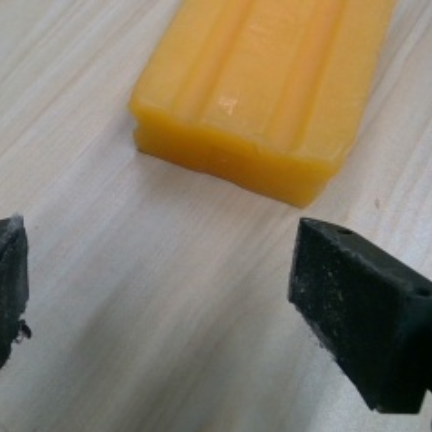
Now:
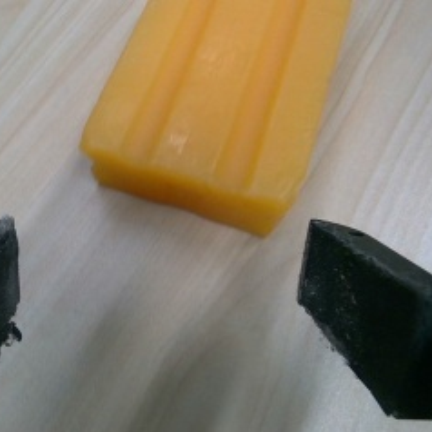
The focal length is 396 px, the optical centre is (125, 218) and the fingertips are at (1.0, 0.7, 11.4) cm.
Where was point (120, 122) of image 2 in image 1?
[170, 82]
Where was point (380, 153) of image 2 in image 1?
[419, 135]
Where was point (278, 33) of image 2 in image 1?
[327, 8]
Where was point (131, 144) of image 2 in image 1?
[180, 103]
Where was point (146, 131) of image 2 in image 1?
[195, 93]
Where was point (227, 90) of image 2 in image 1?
[276, 58]
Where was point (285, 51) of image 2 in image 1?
[335, 25]
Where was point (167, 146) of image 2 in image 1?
[217, 107]
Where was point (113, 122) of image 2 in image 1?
[163, 82]
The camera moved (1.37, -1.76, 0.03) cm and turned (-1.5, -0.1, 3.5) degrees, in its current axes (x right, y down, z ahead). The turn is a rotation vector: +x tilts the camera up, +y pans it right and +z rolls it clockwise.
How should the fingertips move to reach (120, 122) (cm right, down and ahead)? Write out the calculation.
In image 1: (170, 82)
Lens distortion: small
Without the rotation = (170, 82) rotated by (1.5, 0.1, -3.5) degrees = (162, 68)
Shift in y = 68 - 122 = -54 px
Pixels from centre = 68 - 218 = -150 px
Depth = (focal length · move down - pixels from centre · move ahead) / shift = (396 · (-1.76) - (-150) · 0.03) / (-54) = (-696.96 - (-4.5)) / (-54) = -692.46 / (-54) = 12.8 cm
Right of the camera = (x - centre x) · depth / focal length = (120 - 125) · 12.8 / 396 = -0.2 cm
Down from the camera = (y - centre y) · depth / focal length = (122 - 218) · 12.8 / 396 = -3.1 cm
Offset = (right, down, depth) - fingertips = (-0.2, -3.1, 12.8) - (1.0, 0.7, 11.4) = (-1.2, -3.8, 1.4) cm
Between the fingers? no
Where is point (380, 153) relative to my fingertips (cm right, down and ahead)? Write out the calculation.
In image 1: (419, 135)
Lens distortion: small
Without the rotation = (419, 135) rotated by (1.5, 0.1, -3.5) degrees = (416, 106)
Shift in y = 106 - 153 = -47 px
Pixels from centre = 106 - 218 = -112 px
Depth = (focal length · move down - pixels from centre · move ahead) / shift = (396 · (-1.76) - (-112) · 0.03) / (-47) = (-696.96 - (-3.36)) / (-47) = -693.6 / (-47) = 14.8 cm
Right of the camera = (x - centre x) · depth / focal length = (380 - 125) · 14.8 / 396 = 9.5 cm
Down from the camera = (y - centre y) · depth / focal length = (153 - 218) · 14.8 / 396 = -2.4 cm
Offset = (right, down, depth) - fingertips = (9.5, -2.4, 14.8) - (1.0, 0.7, 11.4) = (8.5, -3.1, 3.4) cm
Between the fingers? no
